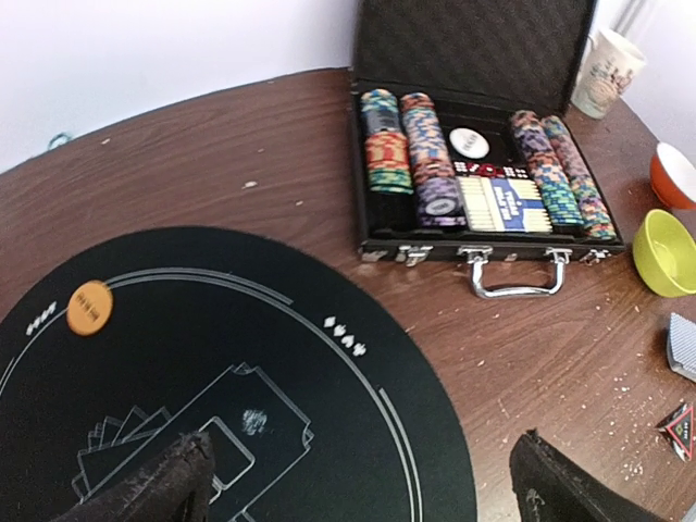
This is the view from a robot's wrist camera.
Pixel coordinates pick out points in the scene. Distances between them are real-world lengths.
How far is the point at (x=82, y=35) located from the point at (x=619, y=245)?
642 mm
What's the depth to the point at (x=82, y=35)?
268 mm
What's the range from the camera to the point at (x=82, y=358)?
245 mm
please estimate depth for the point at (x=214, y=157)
356 mm
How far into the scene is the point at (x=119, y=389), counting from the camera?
240 mm
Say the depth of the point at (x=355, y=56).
352 mm
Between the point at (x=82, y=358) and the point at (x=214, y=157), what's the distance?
240 mm
